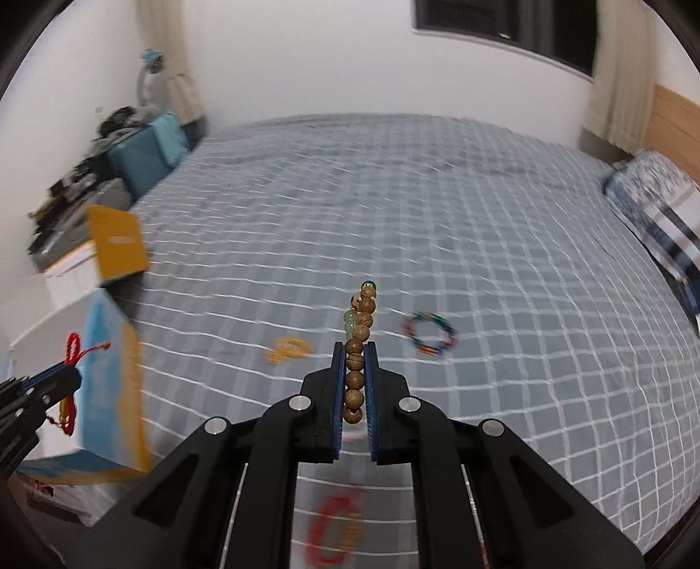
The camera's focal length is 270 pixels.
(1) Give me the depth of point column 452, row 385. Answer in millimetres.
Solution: About 276 millimetres.
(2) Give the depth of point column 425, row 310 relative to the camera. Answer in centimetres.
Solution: About 35.5 centimetres.
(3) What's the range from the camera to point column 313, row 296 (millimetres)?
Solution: About 379 millimetres.
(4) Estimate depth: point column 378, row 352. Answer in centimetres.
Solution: About 30.8 centimetres.
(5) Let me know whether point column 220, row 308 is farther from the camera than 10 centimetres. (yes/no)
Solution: Yes.
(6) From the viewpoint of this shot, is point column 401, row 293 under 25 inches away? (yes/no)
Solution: Yes.
